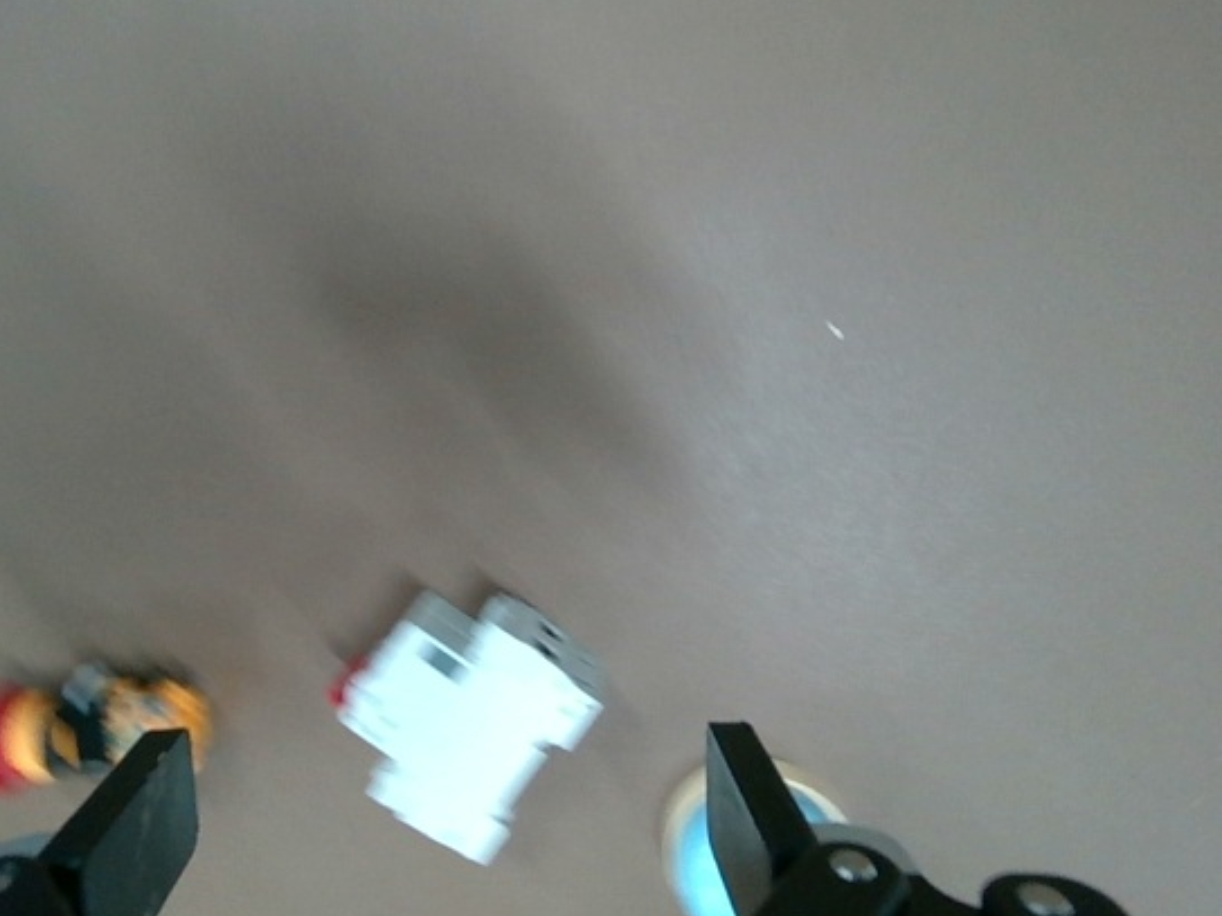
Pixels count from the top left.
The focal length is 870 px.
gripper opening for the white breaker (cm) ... 6.6
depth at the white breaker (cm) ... 28.7
